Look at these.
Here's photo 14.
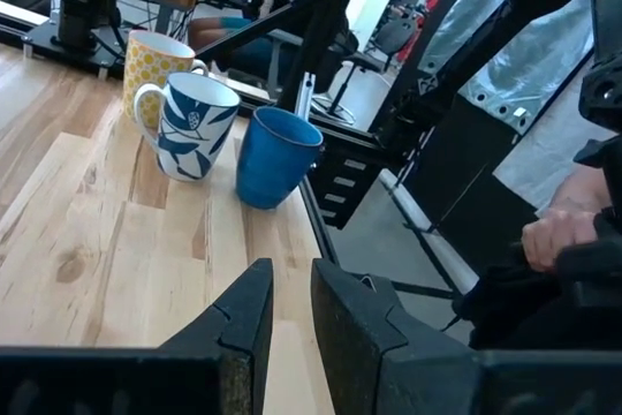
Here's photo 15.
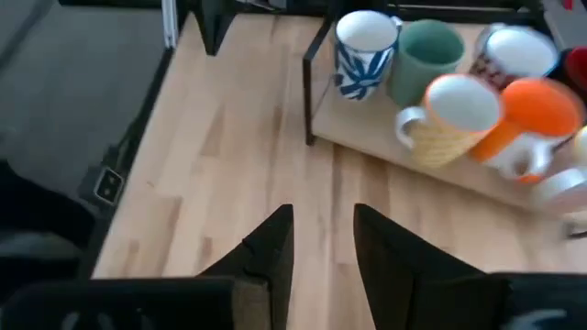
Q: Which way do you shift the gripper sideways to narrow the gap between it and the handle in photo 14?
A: Left.
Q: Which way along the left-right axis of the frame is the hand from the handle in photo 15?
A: Left.
